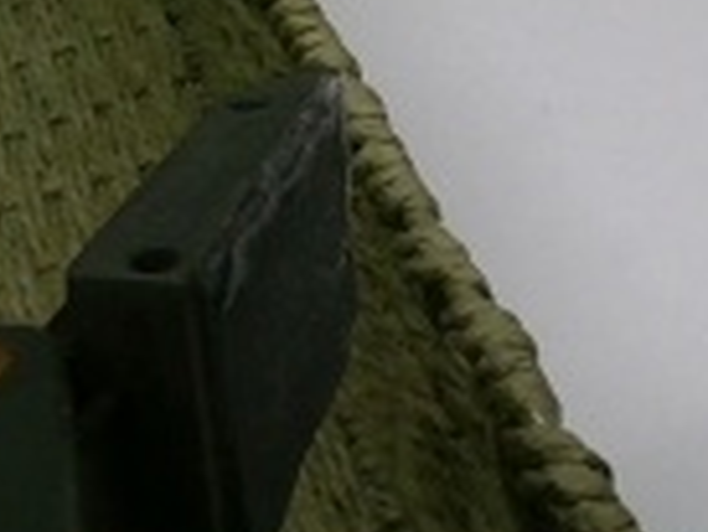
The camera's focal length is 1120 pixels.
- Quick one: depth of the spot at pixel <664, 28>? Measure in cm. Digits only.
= 31.6
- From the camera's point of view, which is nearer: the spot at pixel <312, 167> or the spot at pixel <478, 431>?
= spot at pixel <312, 167>
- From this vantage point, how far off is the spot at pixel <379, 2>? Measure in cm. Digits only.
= 33.7
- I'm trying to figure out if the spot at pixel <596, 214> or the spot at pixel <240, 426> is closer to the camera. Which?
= spot at pixel <240, 426>
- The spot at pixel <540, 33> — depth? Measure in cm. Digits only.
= 32.0
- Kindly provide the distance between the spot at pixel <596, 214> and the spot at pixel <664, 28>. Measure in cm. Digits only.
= 7.6
